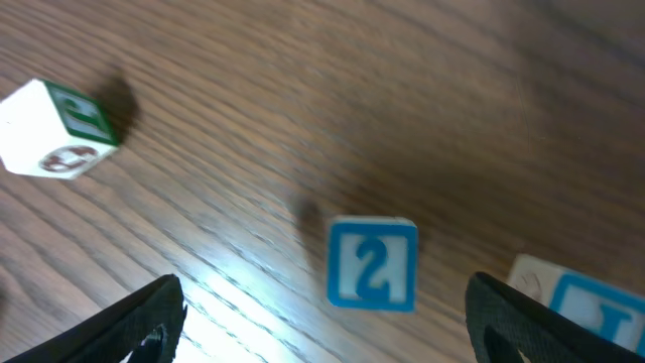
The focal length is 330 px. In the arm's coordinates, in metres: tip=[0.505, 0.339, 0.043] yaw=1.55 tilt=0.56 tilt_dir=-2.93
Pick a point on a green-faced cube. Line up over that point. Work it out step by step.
Green-faced cube: pixel (60, 129)
Spot straight below the gripper: (326, 286)
Error right in the picture ≈ -0.111 m
Error up in the picture ≈ 0.059 m
Picture right, in the arm's axes = (cos(yaw), sin(yaw)) = (cos(1.55), sin(1.55)) = (0.021, 1.000)
Picture up, in the arm's axes = (-sin(yaw), cos(yaw)) = (-1.000, 0.021)
Move = error right × picture right + error up × picture up = -0.111 × (0.021, 1.000) + 0.059 × (-1.000, 0.021) = (-0.061, -0.110) m
Target = tip + move = (0.505, 0.339) + (-0.061, -0.110) = (0.444, 0.229) m
Distance to move = √((-0.061)² + (-0.110)²) = 0.126 m
Lined up already (within 0.02 m)? 0.126 ≥ 0.02, so no
